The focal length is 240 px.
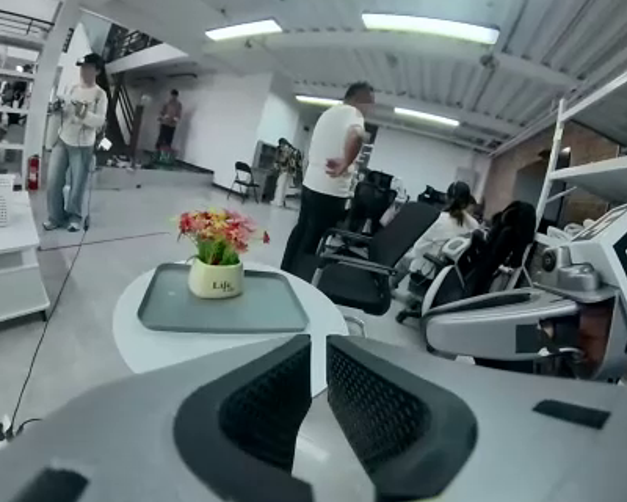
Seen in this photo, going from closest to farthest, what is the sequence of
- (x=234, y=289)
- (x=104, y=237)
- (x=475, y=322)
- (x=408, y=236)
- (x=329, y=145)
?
(x=475, y=322), (x=234, y=289), (x=408, y=236), (x=329, y=145), (x=104, y=237)

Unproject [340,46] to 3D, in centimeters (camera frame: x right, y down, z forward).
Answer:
(36.4, -276.9, 250.4)

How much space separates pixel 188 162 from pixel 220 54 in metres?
2.591

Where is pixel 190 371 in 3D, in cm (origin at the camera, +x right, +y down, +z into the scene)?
(-4.2, 4.2, 7.3)

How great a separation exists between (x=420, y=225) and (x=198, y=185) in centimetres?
490.9

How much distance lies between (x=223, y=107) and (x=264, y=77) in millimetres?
1144

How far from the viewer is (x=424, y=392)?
0.061 m

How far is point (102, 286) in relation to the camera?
4.270ft

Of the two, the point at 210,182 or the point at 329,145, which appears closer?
the point at 329,145

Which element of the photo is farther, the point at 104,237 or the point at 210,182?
the point at 210,182

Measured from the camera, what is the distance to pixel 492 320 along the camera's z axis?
11.6 cm

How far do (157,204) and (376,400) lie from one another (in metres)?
3.802

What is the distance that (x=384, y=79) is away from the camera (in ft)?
11.230

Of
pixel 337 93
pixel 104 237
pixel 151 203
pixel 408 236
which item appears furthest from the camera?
pixel 337 93

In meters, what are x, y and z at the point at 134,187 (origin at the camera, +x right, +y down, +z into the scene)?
(-3.111, -1.014, 3.436)

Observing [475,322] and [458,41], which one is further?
[458,41]

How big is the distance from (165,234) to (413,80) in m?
4.322

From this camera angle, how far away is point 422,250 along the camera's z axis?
5.851 ft

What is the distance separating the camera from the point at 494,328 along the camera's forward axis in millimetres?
115

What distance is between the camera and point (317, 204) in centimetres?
159.8

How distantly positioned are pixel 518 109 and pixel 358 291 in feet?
13.748

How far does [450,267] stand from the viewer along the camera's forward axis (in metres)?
1.494

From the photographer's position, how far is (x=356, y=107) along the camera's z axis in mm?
1433
